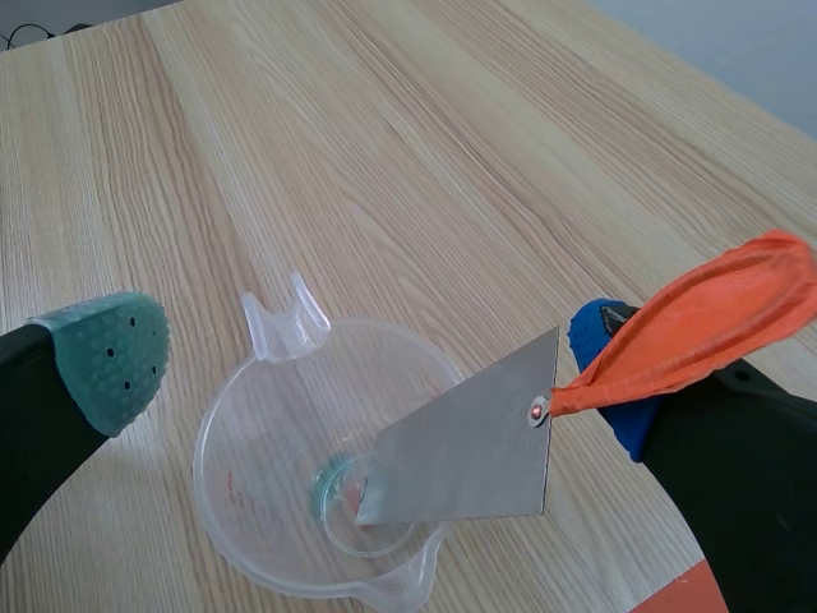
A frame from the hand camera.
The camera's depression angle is 57°.
